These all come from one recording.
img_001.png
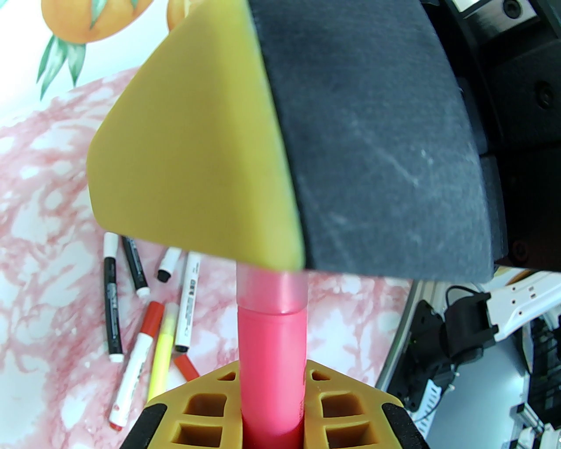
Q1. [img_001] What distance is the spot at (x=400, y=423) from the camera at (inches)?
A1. 2.1 inches

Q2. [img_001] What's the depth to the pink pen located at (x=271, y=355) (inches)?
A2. 2.2 inches

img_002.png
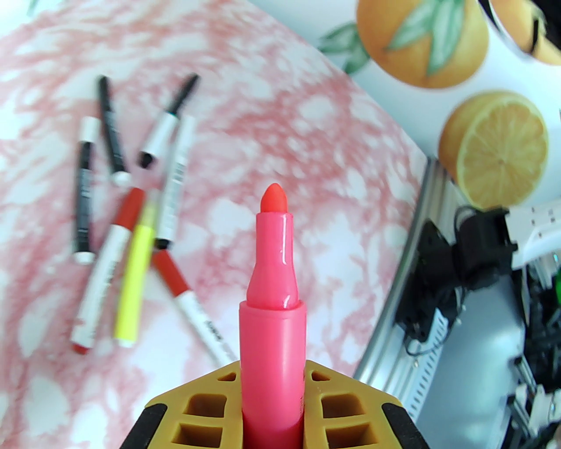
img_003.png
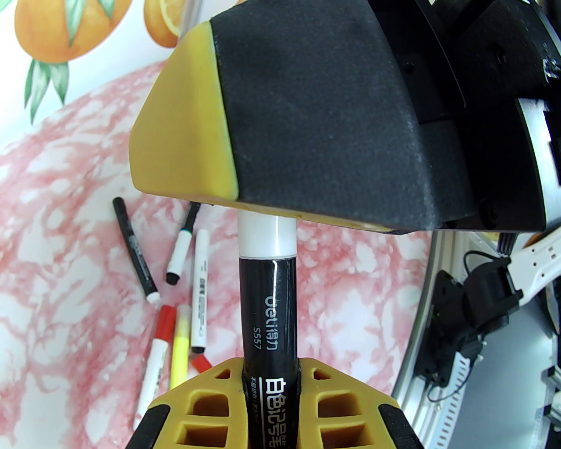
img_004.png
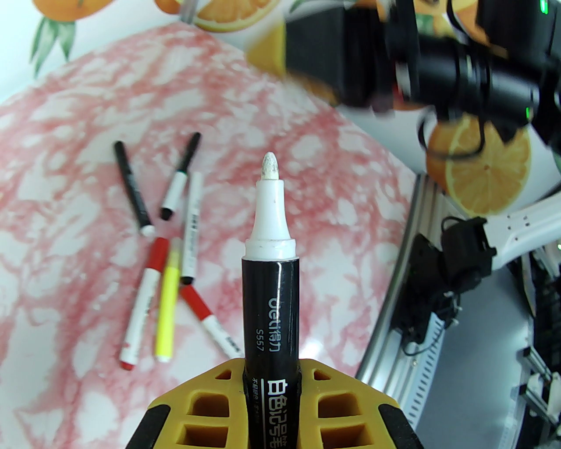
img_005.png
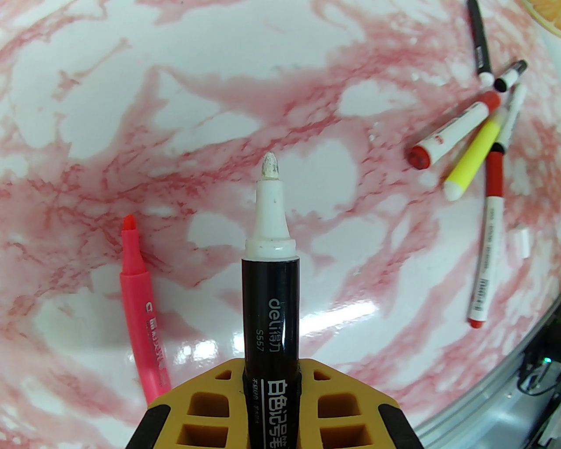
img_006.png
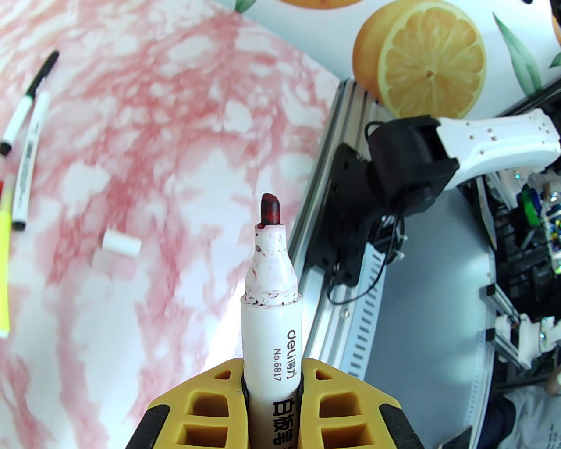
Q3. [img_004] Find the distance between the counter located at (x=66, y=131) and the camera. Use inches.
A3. 12.9 inches

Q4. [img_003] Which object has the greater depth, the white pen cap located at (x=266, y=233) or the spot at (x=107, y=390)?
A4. The spot at (x=107, y=390)

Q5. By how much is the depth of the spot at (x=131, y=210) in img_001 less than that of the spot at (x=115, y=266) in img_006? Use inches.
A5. 6.5 inches

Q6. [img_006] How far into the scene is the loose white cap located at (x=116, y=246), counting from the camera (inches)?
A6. 8.0 inches

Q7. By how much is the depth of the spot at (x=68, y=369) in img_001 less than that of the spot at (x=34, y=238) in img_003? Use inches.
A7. 2.6 inches

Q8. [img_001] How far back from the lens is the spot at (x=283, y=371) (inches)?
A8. 2.2 inches

